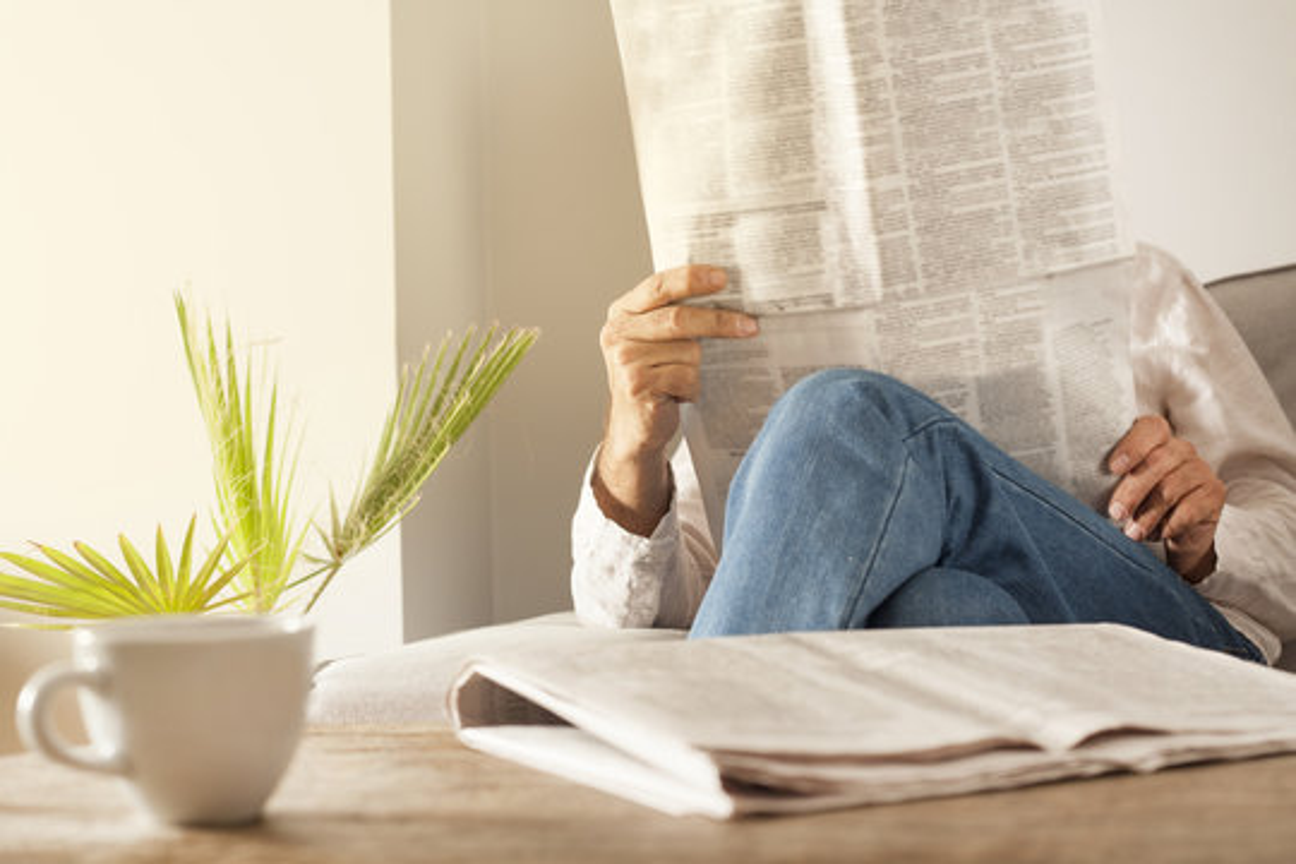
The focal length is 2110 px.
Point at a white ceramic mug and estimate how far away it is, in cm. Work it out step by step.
Location: (183, 709)
Edges: (18, 709), (303, 711)
Size in pixels = sqrt((303 - 18)^2 + (711 - 709)^2) = 285 px
True size: about 10.8 cm
Distance from the camera = focal length * true size / size in pixels = 2110 * 10.8 / 285 = 80.0 cm
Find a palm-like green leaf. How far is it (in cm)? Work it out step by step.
Location: (246, 464)
Edges: (178, 296), (279, 603)
Size in pixels = sqrt((279 - 178)^2 + (603 - 296)^2) = 323 px
True size: about 25.7 cm
Distance from the camera = focal length * true size / size in pixels = 2110 * 25.7 / 323 = 167.9 cm
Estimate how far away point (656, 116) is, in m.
1.341
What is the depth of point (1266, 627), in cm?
138.7
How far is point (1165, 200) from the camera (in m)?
1.899
